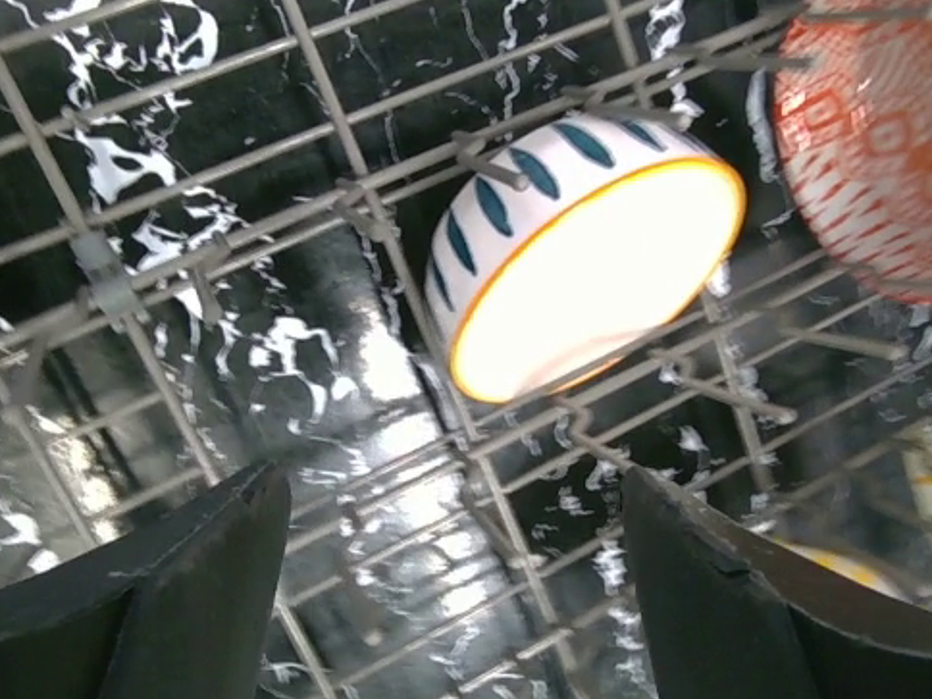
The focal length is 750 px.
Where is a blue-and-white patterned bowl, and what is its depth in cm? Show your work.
Location: (553, 272)
Endpoints: (443, 336), (705, 149)
Span in the image = sqrt((705 - 443)**2 + (336 - 149)**2) = 322 px
True span ~ 9.6 cm
Distance from the camera = focal length * true span / span in the image = 750 * 9.6 / 322 = 22.4 cm
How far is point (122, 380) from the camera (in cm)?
27.4
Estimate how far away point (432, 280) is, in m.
0.24
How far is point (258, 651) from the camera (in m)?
0.13
